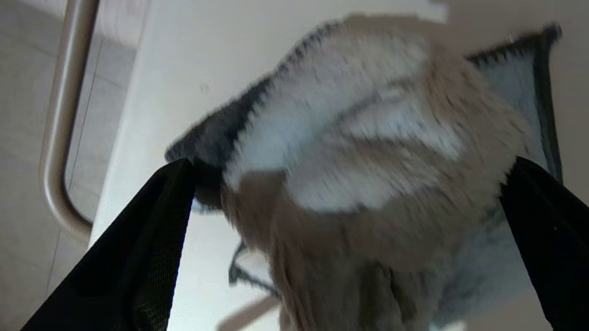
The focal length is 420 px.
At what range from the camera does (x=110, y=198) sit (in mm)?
188

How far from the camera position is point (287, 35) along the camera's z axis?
16.2 centimetres

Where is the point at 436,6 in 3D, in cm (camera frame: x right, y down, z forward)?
(5.1, -5.6, 15.1)

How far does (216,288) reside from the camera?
187 mm

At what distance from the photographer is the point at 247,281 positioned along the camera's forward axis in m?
0.184

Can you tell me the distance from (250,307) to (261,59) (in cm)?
10.7

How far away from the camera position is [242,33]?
0.165 metres

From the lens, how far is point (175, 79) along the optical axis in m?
0.173

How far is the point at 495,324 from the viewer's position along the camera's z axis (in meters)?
0.168

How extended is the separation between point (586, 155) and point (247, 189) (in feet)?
0.410

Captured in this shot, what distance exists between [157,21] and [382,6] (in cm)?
8.8

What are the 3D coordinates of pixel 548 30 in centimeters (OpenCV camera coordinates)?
(8.8, -4.7, 14.4)

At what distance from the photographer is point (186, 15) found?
0.167 meters

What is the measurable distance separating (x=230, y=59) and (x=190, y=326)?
12.2 centimetres

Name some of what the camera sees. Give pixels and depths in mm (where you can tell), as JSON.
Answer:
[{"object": "counter", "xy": [254, 30], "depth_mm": 164}, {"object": "towel", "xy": [383, 165]}]
